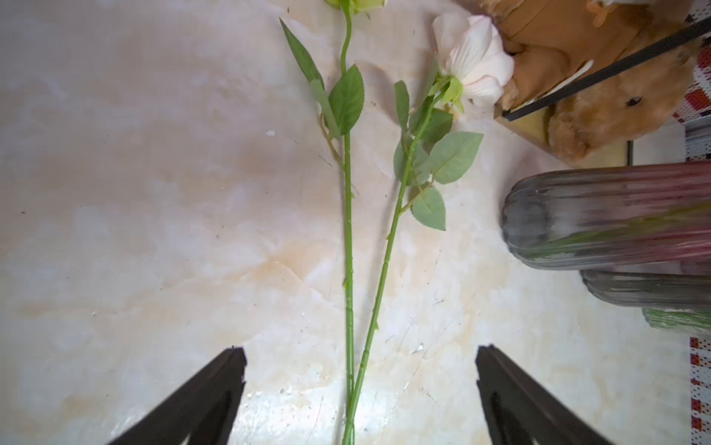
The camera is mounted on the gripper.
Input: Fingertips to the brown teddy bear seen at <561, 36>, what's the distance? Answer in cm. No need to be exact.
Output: 33 cm.
